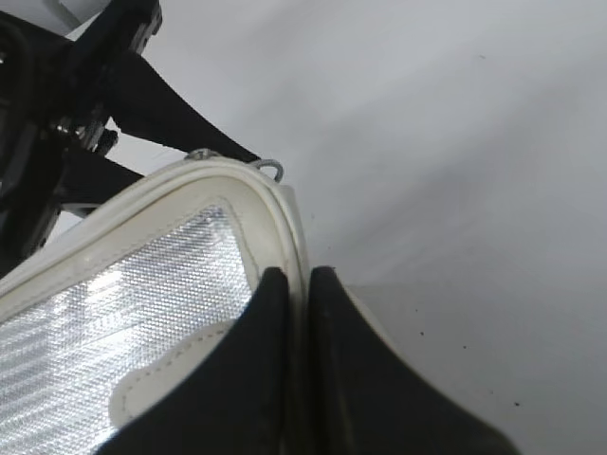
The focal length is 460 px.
Q1. Could you tell me how far apart pixel column 432, row 336 and pixel column 354, row 51 really are?
A. 206 millimetres
B. 1688 millimetres
C. 415 millimetres
D. 837 millimetres
A1. A

Q2. Please tell me the depth of pixel column 432, row 336 as seen from the camera.
A. 119 millimetres
B. 227 millimetres
A2. B

Q3. Pixel column 217, row 99 further away than pixel column 93, row 392?
A. No
B. Yes
A3. B

Q4. From the camera, how far is pixel column 524, row 96?
A. 546 millimetres
B. 260 millimetres
C. 1145 millimetres
D. 2401 millimetres
A4. B

Q5. Looking at this photo, what's the depth of pixel column 455, row 367?
A. 218 millimetres
B. 122 millimetres
A5. A

Q6. distance camera pixel column 354, row 51
A. 333 millimetres
B. 81 millimetres
C. 208 millimetres
D. 129 millimetres
A6. A

Q7. Looking at this photo, what's the depth of pixel column 195, row 98?
A. 684 millimetres
B. 388 millimetres
A7. B

